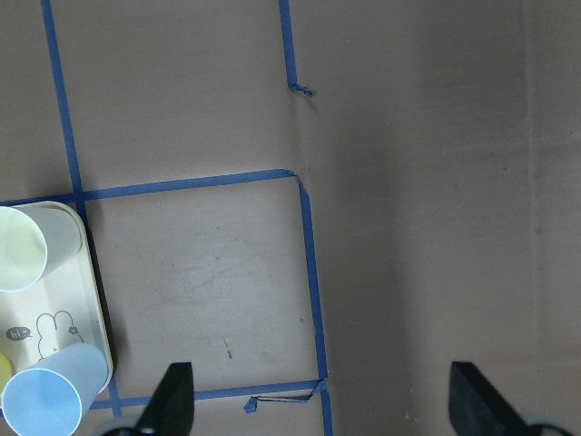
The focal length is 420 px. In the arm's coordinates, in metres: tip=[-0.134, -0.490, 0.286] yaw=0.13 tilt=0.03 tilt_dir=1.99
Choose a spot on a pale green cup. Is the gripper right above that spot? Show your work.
Pale green cup: at (18, 246)
Spot straight below the gripper: (308, 249)
Error right in the image ≈ -0.314 m
Error up in the image ≈ 0.009 m
Image right, in the arm's axes = (cos(yaw), sin(yaw)) = (cos(0.13), sin(0.13)) = (0.992, 0.130)
Image up, in the arm's axes = (-sin(yaw), cos(yaw)) = (-0.130, 0.992)
Move = error right * image right + error up * image up = -0.314 * (0.992, 0.130) + 0.009 * (-0.130, 0.992) = (-0.313, -0.032) m
Target = tip + move = (-0.134, -0.490) + (-0.313, -0.032) = (-0.447, -0.522) m
Length of the move = sqrt((-0.313)^2 + (-0.032)^2) = 0.315 m
Lined up (within 0.02 m)? 0.315 >= 0.02, so no
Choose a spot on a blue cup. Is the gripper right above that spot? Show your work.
Blue cup: at (50, 400)
Spot straight below the gripper: (308, 249)
Error right in the image ≈ -0.274 m
Error up in the image ≈ -0.150 m
Image right, in the arm's axes = (cos(yaw), sin(yaw)) = (cos(0.13), sin(0.13)) = (0.992, 0.130)
Image up, in the arm's axes = (-sin(yaw), cos(yaw)) = (-0.130, 0.992)
Move = error right * image right + error up * image up = -0.274 * (0.992, 0.130) + (-0.150) * (-0.130, 0.992) = (-0.252, -0.184) m
Target = tip + move = (-0.134, -0.490) + (-0.252, -0.184) = (-0.386, -0.674) m
Length of the move = sqrt((-0.252)^2 + (-0.184)^2) = 0.312 m
Lined up (within 0.02 m)? 0.312 >= 0.02, so no
